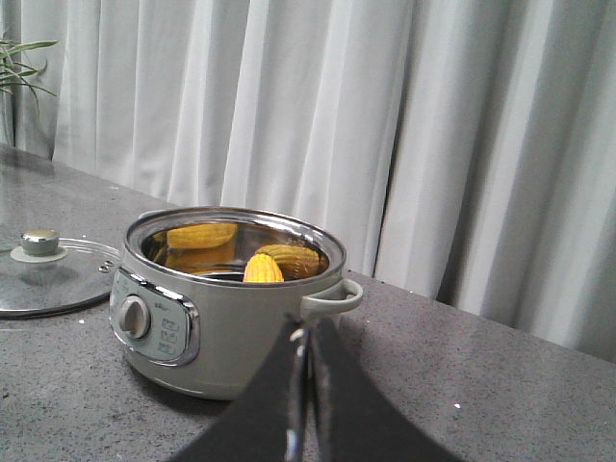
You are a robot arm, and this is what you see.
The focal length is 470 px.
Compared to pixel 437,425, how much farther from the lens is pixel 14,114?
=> 89.9 cm
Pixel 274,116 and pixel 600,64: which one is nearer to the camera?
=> pixel 600,64
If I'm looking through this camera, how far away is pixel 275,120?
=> 90.0 cm
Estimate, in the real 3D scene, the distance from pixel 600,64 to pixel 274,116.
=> 52.6 cm
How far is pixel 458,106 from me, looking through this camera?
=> 69.9 cm
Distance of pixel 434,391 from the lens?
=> 53.0 cm
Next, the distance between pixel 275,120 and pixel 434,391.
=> 57.0 cm
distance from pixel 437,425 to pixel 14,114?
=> 142.8 cm
